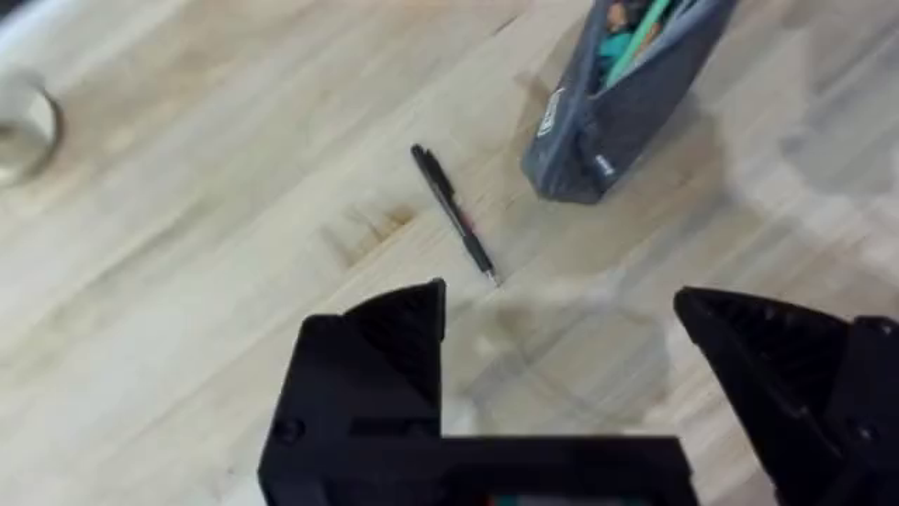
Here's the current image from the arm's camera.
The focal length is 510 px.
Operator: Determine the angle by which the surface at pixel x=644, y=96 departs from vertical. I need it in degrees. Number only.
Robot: 26
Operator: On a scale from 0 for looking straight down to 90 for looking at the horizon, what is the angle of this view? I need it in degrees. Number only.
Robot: 11
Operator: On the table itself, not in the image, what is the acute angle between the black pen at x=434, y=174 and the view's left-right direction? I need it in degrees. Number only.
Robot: 61
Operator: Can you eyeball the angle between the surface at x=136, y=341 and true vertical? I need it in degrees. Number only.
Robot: 90
